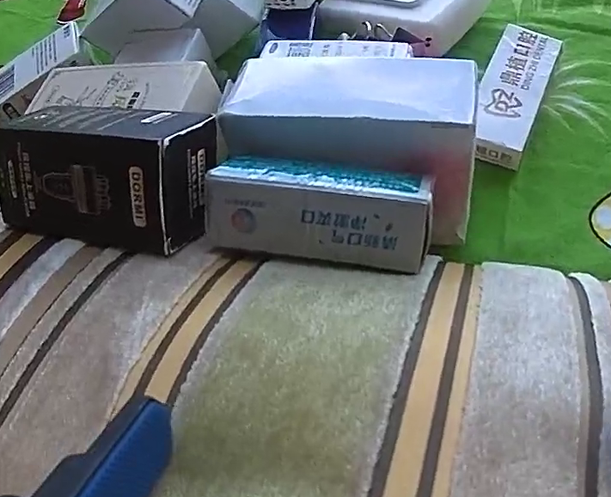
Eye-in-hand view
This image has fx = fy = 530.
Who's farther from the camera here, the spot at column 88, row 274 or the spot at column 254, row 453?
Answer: The spot at column 88, row 274
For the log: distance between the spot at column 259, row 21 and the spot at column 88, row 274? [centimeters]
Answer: 16.8 centimetres
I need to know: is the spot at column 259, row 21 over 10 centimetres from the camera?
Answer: Yes
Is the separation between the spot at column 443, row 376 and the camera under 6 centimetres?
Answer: No
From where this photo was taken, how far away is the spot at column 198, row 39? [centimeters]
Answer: 24.6 centimetres
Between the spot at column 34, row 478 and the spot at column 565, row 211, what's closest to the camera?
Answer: The spot at column 34, row 478
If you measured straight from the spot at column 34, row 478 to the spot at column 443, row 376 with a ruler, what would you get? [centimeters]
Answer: 10.4 centimetres
